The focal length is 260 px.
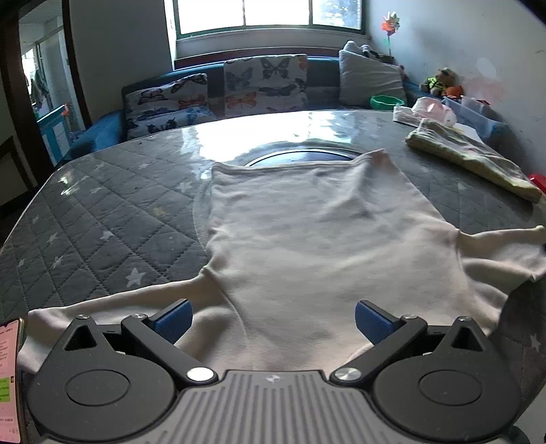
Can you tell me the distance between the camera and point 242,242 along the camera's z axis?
0.258m

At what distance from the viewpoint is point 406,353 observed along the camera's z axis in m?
0.072

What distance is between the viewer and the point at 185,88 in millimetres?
1463

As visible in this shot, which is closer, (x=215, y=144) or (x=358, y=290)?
(x=358, y=290)

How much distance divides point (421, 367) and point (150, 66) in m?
2.187

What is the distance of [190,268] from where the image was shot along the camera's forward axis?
0.240 m

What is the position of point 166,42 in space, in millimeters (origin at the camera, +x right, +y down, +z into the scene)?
(-827, -1500, 1361)

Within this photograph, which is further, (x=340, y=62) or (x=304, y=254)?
(x=340, y=62)

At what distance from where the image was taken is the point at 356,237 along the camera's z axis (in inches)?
10.24

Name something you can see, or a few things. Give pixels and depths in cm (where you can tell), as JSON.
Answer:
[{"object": "folded yellow-green garment", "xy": [471, 157], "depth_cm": 36.2}, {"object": "dark round inset", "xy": [300, 157], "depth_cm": 39.7}, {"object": "phone", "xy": [10, 376]}, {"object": "quilted grey table cover", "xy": [102, 225], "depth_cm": 29.7}]

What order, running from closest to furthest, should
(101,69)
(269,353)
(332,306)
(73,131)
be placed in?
(269,353) < (332,306) < (101,69) < (73,131)

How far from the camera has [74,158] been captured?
1.002m

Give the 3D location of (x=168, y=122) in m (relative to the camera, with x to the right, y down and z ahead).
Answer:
(-0.687, -0.758, 1.410)

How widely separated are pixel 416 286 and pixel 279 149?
320 millimetres

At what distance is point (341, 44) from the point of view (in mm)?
2107

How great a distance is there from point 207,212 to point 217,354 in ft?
0.602

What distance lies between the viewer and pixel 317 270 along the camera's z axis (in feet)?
0.754

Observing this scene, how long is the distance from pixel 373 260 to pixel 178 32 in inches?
111.20
